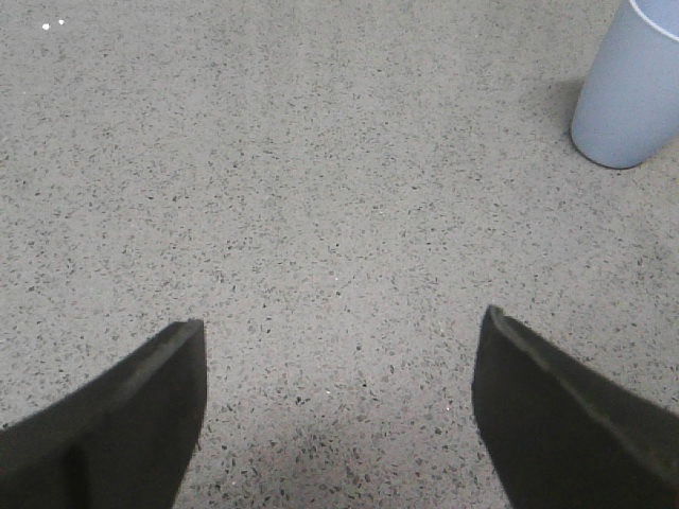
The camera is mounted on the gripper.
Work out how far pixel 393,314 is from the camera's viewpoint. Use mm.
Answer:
286 mm
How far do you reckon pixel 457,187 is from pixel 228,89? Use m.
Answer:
0.180 m
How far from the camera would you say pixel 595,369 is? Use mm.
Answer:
277 mm
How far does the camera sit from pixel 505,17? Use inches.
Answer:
18.3 in
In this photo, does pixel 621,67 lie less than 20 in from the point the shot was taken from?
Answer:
yes
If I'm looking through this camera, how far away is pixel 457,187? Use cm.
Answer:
34.4 cm
